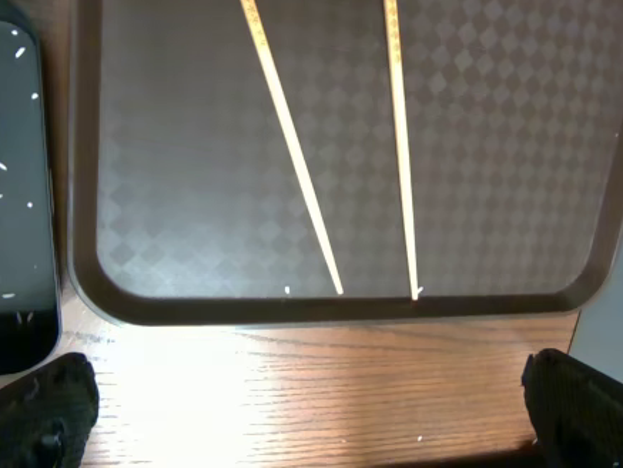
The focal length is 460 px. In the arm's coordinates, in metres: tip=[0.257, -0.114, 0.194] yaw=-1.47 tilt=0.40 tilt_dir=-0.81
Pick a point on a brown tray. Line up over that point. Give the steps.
Brown tray: at (536, 32)
Spot straight below the gripper: (200, 199)
Offset right in the image ≈ 0.238 m
Offset up in the image ≈ 0.111 m
Image right, in the arm's axes = (cos(yaw), sin(yaw)) = (cos(-1.47), sin(-1.47)) = (0.101, -0.995)
Image up, in the arm's axes = (-sin(yaw), cos(yaw)) = (0.995, 0.101)
Move = offset right * image right + offset up * image up = 0.238 * (0.101, -0.995) + 0.111 * (0.995, 0.101) = (0.134, -0.226) m
Target = tip + move = (0.257, -0.114) + (0.134, -0.226) = (0.391, -0.340) m
Length of the move = sqrt(0.134^2 + (-0.226)^2) = 0.263 m
Already lined up (within 0.02 m)? 0.263 >= 0.02, so no
